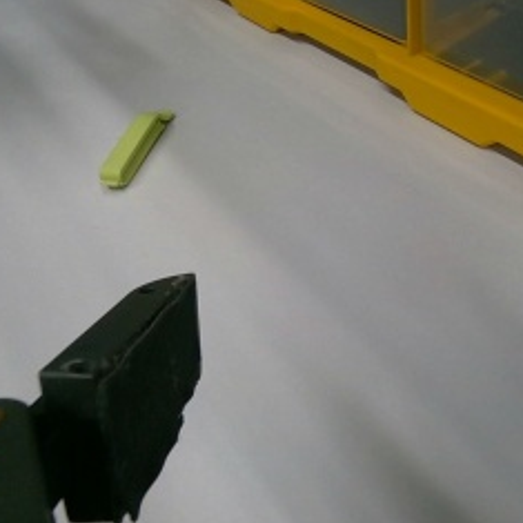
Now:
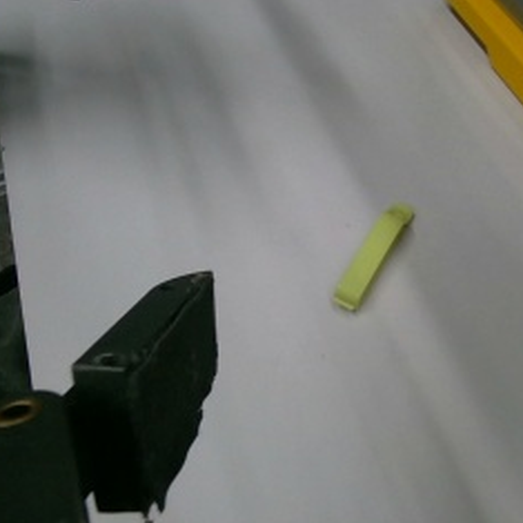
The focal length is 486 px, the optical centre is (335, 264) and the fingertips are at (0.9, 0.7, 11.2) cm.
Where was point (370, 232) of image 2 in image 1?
[129, 129]
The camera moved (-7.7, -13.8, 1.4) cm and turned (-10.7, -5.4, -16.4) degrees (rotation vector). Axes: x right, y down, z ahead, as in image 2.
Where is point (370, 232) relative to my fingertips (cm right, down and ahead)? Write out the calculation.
Match in image 1: (129, 129)
Lens distortion: small
Corrected for the turn = (129, 129) rotated by (10.7, 5.4, 16.4) degrees = (227, -19)
Shift in y = -19 − 232 = -251 px
Pixels from centre = -19 − 264 = -283 px
Depth = (focal length × move down − pixels from centre × move ahead) ÷ shift = (486 × (-13.8) − (-283) × 1.4) ÷ (-251) = (-6706.8 − (-396.2)) ÷ (-251) = -6310.6 ÷ (-251) = 25.1 cm
Right of the camera = (x − centre x) × depth ÷ focal length = (370 − 335) × 25.1 ÷ 486 = 1.8 cm
Down from the camera = (y − centre y) × depth ÷ focal length = (232 − 264) × 25.1 ÷ 486 = -1.7 cm
From the fingertips = (right, down, depth) − fingertips = (1.8, -1.7, 25.1) − (0.9, 0.7, 11.2) = (0.9, -2.4, 13.9) cm
Between the fingers? no
